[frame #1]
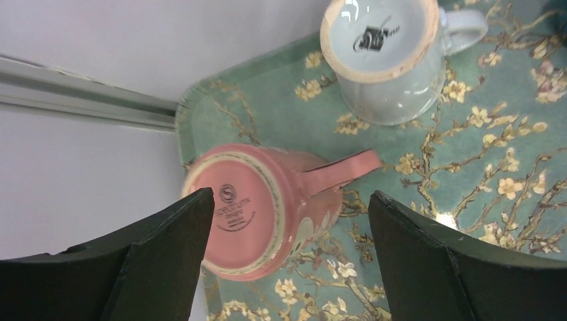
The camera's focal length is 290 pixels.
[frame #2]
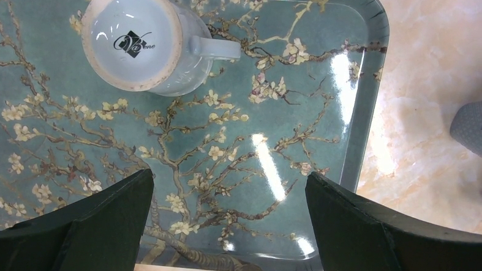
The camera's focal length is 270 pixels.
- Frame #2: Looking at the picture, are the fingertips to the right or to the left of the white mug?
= right
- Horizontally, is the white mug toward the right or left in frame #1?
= right
